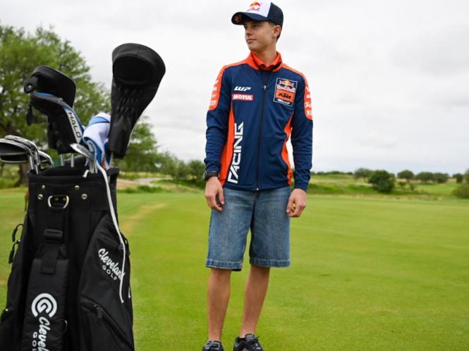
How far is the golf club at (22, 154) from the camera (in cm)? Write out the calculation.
Edges: (0, 144), (45, 162)
Actual span: about 23.5 cm
Span in the image = sqrt((45 - 0)^2 + (162 - 144)^2) = 48 px
Focal length: about 490 px
Depth = focal length * actual span / span in the image = 490 * 23.5 / 48 = 239.9 cm
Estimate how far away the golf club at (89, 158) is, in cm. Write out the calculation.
Edges: (75, 143), (96, 172)
Actual span: about 16.5 cm
Span in the image = sqrt((96 - 75)^2 + (172 - 143)^2) = 36 px
Depth = focal length * actual span / span in the image = 490 * 16.5 / 36 = 224.6 cm
